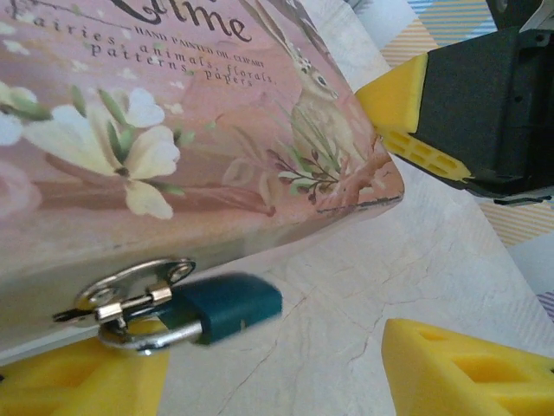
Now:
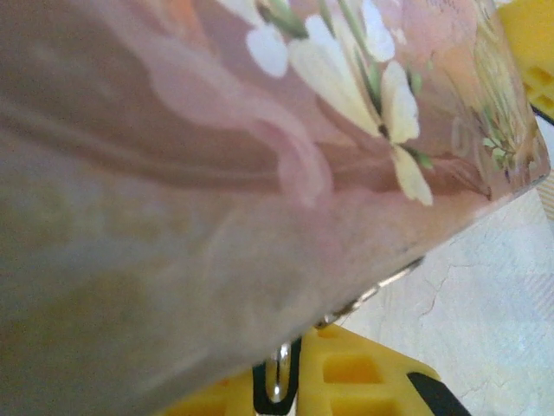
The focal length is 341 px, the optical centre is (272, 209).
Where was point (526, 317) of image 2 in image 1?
hidden
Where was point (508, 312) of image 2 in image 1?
hidden
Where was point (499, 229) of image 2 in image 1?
[444, 261]
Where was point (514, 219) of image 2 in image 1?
[462, 249]
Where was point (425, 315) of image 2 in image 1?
[356, 359]
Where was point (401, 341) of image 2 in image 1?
[325, 390]
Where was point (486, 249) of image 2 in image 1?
[429, 282]
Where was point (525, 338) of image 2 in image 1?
hidden
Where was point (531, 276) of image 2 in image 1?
[491, 304]
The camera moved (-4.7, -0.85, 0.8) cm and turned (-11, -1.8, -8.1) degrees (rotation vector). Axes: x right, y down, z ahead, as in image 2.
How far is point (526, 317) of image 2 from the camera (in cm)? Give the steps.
In image 1: hidden, so can't triangulate
Depth by eye ≈ 33.6 cm
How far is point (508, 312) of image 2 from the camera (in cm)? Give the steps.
In image 1: hidden, so can't triangulate
Depth by eye ≈ 30.5 cm
